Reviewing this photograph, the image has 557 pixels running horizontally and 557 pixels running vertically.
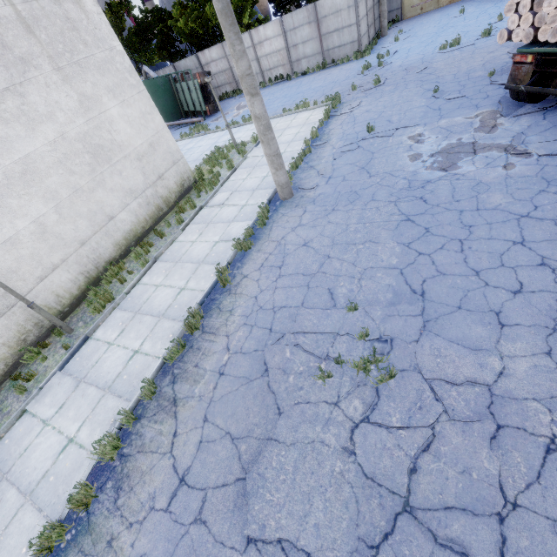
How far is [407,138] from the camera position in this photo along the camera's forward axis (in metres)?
9.65

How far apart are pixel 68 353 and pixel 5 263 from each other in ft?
9.71

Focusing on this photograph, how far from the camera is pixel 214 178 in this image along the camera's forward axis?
1218 centimetres

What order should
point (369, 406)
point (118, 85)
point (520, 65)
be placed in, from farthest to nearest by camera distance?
point (118, 85) → point (520, 65) → point (369, 406)

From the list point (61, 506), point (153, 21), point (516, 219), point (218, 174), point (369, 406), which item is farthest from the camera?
point (153, 21)

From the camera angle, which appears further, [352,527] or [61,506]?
[61,506]

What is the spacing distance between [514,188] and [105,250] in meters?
11.9

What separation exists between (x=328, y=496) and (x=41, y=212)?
986 centimetres

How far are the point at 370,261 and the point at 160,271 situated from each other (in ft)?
20.9

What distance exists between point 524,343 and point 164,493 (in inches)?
235

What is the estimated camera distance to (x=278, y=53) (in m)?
22.5

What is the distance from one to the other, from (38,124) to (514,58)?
13.8 metres

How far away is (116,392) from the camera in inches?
238

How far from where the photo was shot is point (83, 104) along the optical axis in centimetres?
877

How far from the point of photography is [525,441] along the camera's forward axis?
3.45 m

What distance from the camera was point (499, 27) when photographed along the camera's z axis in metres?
14.7

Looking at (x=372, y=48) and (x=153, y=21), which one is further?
(x=153, y=21)

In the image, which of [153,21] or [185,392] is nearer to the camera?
[185,392]

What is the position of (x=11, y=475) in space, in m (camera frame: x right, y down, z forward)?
(-5.23, 3.87, 5.46)

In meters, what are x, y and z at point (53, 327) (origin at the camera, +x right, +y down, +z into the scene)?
(-6.82, 1.49, 8.45)

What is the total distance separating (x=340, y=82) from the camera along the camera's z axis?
1730 cm

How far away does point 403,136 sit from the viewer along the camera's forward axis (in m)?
9.88

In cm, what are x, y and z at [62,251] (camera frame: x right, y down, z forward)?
(-661, -84, 852)
